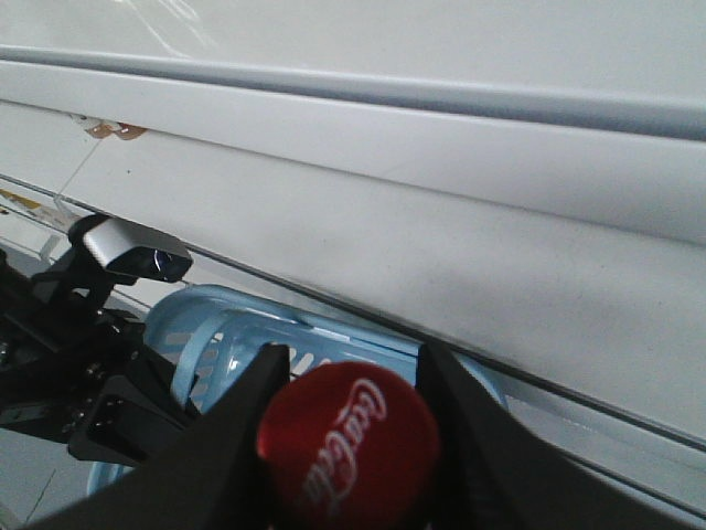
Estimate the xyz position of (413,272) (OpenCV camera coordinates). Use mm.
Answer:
(51, 21, 474)

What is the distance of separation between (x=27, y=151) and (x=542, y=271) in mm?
653

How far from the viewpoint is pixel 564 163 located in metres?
0.200

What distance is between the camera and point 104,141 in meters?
0.630

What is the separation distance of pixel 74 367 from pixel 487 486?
0.263 m

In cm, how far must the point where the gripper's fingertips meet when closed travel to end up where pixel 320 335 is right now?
25.3

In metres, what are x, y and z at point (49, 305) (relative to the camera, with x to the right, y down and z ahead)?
(-0.157, 0.030, 0.282)

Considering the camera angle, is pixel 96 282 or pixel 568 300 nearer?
pixel 96 282

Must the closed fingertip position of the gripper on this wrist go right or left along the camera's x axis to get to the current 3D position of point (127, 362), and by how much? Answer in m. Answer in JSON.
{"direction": "left", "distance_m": 0.119}

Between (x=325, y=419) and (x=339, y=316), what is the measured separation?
1.314 ft

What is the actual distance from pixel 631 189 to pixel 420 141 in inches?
3.33

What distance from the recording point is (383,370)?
9.1cm

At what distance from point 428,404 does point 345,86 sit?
17.7 cm

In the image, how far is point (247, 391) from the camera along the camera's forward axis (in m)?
0.094

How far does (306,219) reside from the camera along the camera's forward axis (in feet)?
1.833

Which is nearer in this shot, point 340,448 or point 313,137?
point 340,448

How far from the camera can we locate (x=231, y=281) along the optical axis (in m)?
0.572

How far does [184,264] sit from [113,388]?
91 mm

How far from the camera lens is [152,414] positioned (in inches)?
10.68

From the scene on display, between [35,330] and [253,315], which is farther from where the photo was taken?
[253,315]

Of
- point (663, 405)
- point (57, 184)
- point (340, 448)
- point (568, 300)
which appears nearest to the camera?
point (340, 448)

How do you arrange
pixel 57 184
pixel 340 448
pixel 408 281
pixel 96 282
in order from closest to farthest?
1. pixel 340 448
2. pixel 96 282
3. pixel 408 281
4. pixel 57 184

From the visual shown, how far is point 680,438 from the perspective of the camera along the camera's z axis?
333 mm

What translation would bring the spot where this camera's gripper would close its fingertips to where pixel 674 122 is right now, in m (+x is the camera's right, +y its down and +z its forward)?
(0.099, -0.069, 0.050)

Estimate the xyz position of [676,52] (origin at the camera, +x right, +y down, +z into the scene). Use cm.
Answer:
(10.1, -6.2, 17.3)

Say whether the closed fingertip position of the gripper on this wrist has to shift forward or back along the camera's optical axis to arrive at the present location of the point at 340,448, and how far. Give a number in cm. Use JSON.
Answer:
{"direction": "back", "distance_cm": 3.7}

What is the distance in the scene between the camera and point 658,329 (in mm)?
368
